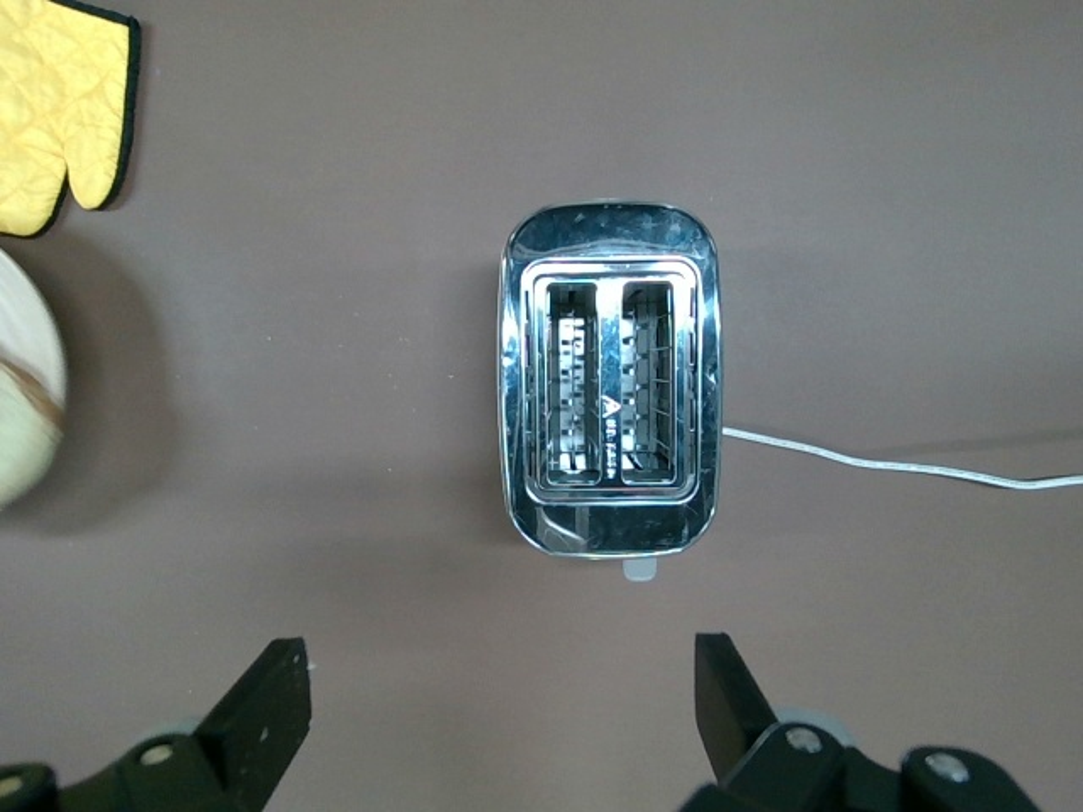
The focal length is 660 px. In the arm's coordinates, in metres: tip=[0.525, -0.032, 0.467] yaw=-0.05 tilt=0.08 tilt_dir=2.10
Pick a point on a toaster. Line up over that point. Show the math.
Toaster: at (610, 401)
Where the gripper would land: (545, 473)
Error right in the image ≈ 0.046 m
Error up in the image ≈ 0.049 m
Image right, in the arm's axes = (cos(yaw), sin(yaw)) = (cos(-0.05), sin(-0.05)) = (0.999, -0.050)
Image up, in the arm's axes = (-sin(yaw), cos(yaw)) = (0.050, 0.999)
Move = error right · image right + error up · image up = 0.046 · (0.999, -0.050) + 0.049 · (0.050, 0.999) = (0.048, 0.047) m
Target = tip + move = (0.525, -0.032) + (0.048, 0.047) = (0.573, 0.015) m
Distance to move = √(0.048² + 0.047²) = 0.067 m
Lined up before the move (within 0.02 m)? 0.067 ≥ 0.02, so no
